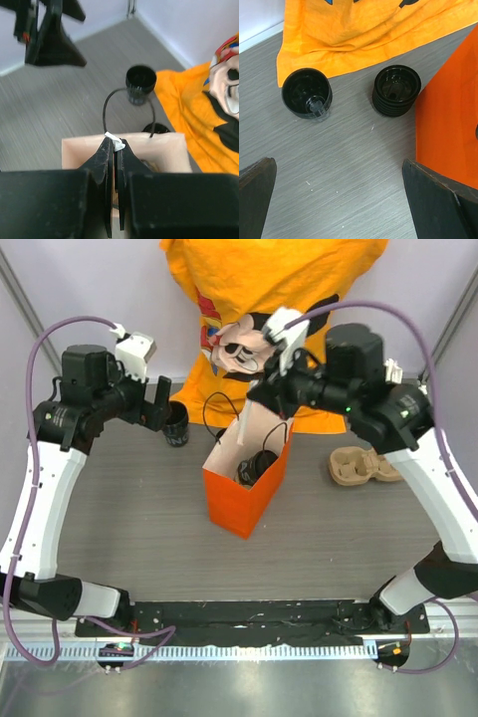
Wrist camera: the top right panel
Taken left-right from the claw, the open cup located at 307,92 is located 71 mm to the left.
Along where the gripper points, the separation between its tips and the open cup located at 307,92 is 284 mm.
